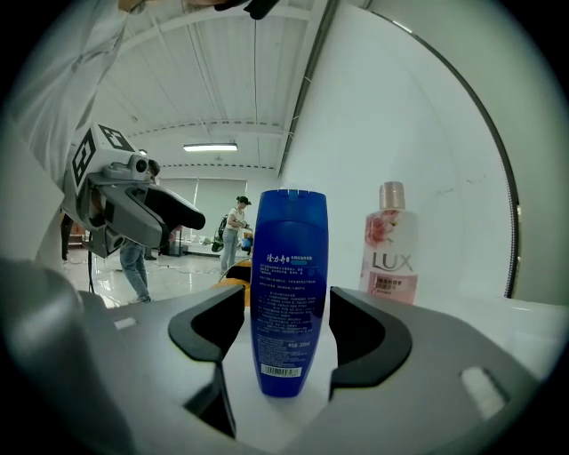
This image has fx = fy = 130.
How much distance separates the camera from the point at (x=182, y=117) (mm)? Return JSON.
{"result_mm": 1729}
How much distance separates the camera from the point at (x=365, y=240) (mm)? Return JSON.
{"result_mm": 144}
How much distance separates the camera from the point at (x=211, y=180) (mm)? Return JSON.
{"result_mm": 3703}
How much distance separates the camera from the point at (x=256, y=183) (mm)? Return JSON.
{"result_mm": 3856}
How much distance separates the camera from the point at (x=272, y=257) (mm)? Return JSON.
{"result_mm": 82}
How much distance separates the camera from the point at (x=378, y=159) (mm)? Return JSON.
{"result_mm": 366}
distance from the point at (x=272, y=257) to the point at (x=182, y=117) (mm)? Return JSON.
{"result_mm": 3202}
